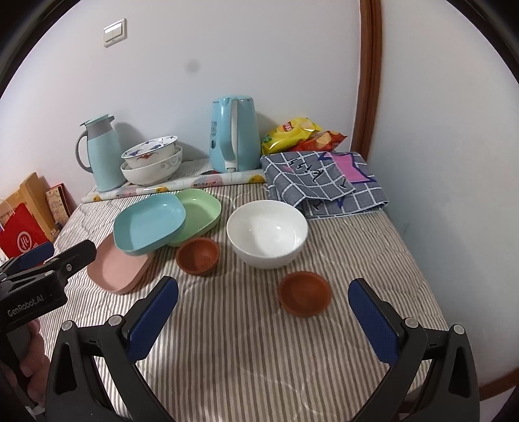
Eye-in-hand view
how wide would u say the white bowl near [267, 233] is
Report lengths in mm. It measures about 118 mm.
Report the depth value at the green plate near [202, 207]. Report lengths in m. 0.418 m, roughly.
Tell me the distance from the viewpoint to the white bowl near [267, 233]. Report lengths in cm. 34.3 cm or so.
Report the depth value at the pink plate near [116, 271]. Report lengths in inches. The camera is 11.3 in from the pink plate near [116, 271].
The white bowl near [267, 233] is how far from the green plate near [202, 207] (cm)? roughly 16.6 cm
